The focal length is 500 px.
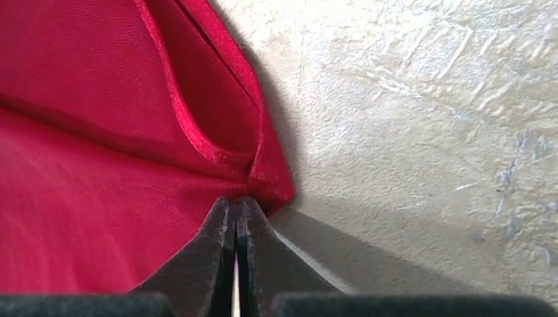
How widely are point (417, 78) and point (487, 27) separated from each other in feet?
0.059

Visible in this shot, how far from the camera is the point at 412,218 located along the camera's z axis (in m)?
0.125

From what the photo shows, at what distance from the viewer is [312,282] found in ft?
0.277

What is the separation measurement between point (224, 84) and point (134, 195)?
6.3 centimetres

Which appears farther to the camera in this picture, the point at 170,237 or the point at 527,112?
the point at 170,237

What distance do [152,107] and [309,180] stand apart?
0.205 ft

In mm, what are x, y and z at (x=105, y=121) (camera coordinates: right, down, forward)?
(-66, -14, 184)

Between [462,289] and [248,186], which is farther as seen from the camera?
[248,186]

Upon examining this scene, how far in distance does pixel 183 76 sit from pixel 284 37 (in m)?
0.035

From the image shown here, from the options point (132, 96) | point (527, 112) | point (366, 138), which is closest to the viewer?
point (527, 112)

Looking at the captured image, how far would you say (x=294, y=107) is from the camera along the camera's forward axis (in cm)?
13.7

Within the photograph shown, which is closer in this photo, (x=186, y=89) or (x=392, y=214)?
(x=392, y=214)

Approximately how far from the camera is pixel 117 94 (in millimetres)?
176

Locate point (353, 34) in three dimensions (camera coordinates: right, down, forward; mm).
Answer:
(18, -30, 122)

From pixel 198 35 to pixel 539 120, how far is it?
0.303 feet

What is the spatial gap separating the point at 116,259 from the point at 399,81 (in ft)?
0.459

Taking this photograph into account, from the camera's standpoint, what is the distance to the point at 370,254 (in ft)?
0.440

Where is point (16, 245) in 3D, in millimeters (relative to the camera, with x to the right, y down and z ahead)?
(-143, 47, 258)

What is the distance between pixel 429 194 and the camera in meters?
0.121

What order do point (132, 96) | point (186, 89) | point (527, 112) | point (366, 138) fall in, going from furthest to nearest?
point (132, 96) → point (186, 89) → point (366, 138) → point (527, 112)

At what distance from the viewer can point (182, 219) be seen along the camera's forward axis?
0.557 feet

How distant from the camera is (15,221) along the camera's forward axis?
254 mm

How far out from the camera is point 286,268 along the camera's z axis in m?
0.091
